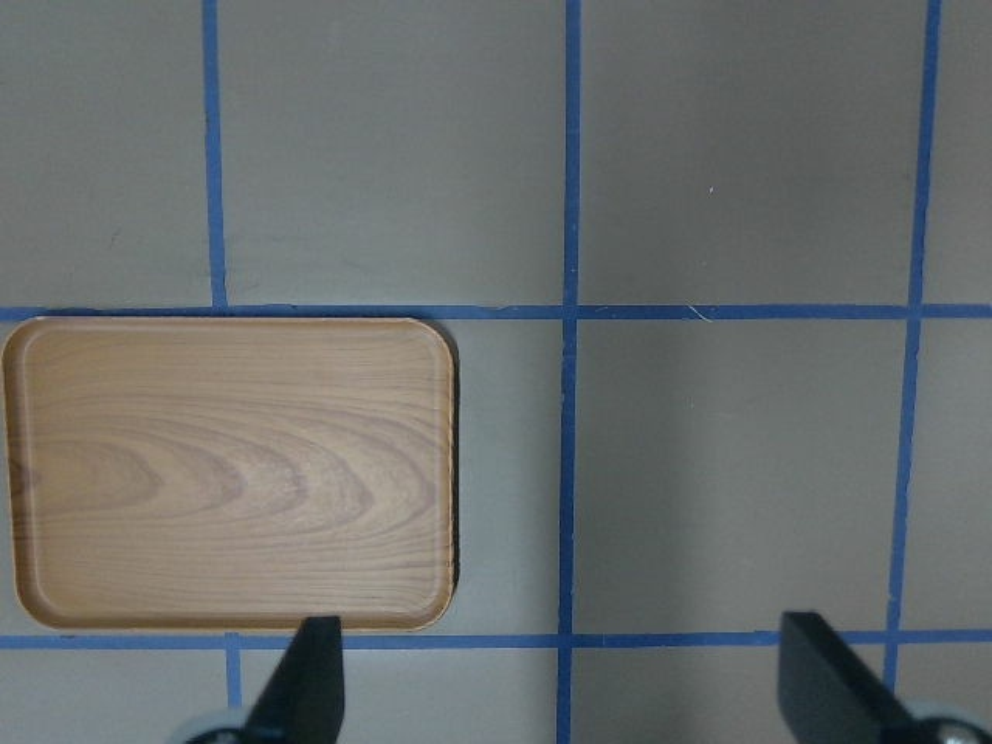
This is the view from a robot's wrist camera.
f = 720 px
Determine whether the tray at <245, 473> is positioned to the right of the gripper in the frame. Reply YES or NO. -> NO
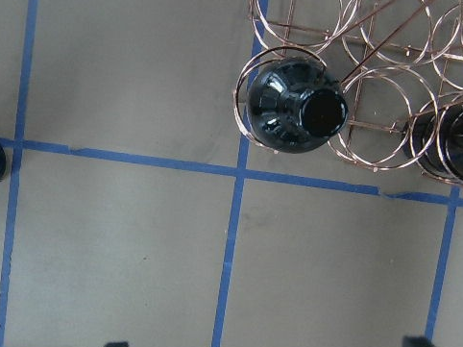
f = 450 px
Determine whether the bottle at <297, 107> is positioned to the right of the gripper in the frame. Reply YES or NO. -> YES
